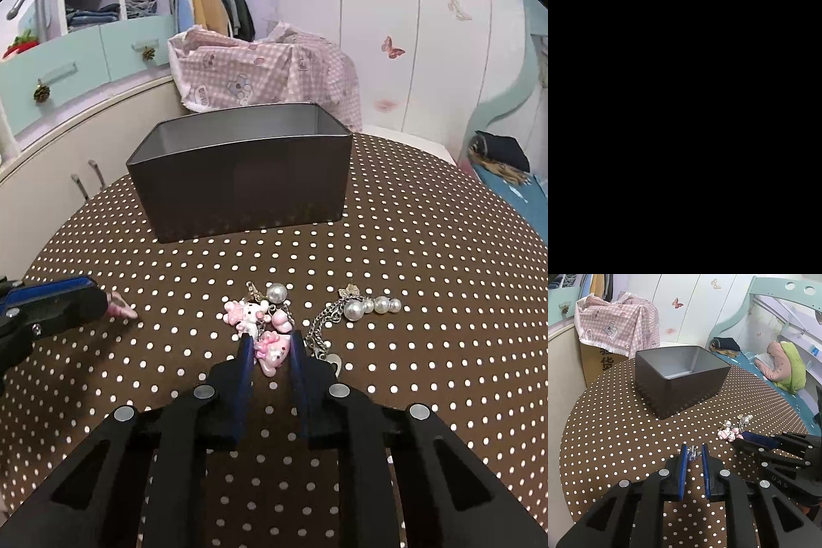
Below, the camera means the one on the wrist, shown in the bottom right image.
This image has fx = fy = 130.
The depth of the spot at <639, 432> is 6.5 in.
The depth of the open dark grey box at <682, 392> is 6.9 in.
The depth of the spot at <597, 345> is 23.5 in.
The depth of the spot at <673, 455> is 6.1 in.
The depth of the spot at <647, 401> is 7.8 in.
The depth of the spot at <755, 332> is 56.3 in.
